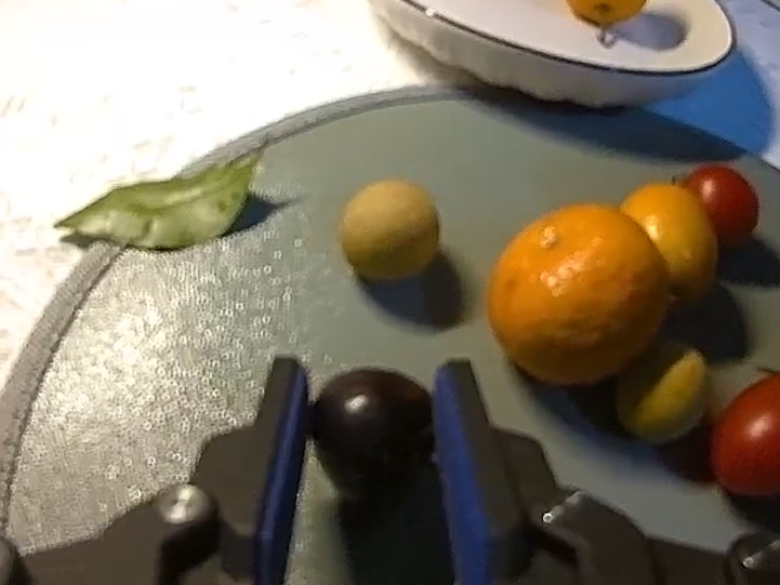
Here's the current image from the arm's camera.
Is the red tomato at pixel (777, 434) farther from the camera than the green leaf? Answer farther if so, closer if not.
closer
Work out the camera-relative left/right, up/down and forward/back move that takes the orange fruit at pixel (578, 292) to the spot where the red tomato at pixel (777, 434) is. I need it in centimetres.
4.8 cm right, 3.3 cm down, 1.3 cm back
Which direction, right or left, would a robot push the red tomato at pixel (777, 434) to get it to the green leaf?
left
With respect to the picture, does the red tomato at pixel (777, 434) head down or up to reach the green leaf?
up
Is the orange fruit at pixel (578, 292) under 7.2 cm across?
yes
